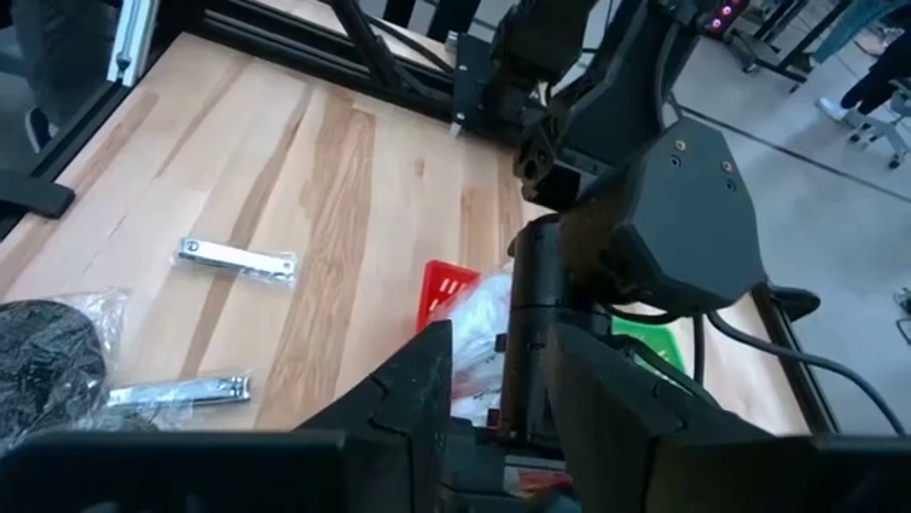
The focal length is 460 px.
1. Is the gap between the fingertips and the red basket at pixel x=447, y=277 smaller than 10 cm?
no
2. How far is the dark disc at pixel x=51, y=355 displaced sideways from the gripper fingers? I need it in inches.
left by 9.7 in
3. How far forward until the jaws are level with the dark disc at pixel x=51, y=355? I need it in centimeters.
approx. 13.5 cm
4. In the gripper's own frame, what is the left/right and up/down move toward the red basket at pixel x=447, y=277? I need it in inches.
left by 0.6 in and down by 3.3 in
